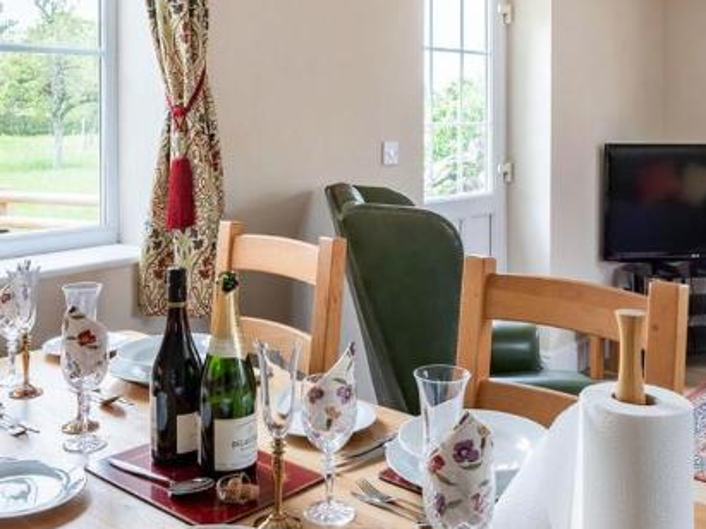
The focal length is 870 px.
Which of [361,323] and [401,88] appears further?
[401,88]

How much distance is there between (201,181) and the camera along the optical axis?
2.68 meters

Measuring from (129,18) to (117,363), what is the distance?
1.28 metres

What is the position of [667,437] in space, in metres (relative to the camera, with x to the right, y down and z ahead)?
(0.32, 0.17, 0.90)

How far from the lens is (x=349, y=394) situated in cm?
126

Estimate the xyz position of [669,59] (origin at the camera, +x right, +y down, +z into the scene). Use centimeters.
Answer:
(200, -129, 522)

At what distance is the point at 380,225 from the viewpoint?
101 inches

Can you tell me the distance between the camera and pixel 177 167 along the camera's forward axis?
261 cm

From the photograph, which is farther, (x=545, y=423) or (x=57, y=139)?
(x=57, y=139)

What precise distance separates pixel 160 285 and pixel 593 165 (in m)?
2.83

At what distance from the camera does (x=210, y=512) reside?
1.32 m

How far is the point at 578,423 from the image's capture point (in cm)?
103

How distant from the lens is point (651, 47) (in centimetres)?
512

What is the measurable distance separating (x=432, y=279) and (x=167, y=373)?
1.22 meters

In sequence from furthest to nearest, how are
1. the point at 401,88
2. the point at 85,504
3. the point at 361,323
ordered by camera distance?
the point at 401,88 → the point at 361,323 → the point at 85,504

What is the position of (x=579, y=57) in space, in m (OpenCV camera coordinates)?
(1.22, -1.11, 4.49)

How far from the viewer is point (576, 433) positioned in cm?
103

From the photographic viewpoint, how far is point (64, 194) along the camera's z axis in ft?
9.22

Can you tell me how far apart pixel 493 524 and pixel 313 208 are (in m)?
2.20

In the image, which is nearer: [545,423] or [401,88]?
[545,423]

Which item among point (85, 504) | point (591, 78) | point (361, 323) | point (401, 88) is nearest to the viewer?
point (85, 504)

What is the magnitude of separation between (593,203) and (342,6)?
2190 millimetres

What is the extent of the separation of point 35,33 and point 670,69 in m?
3.96
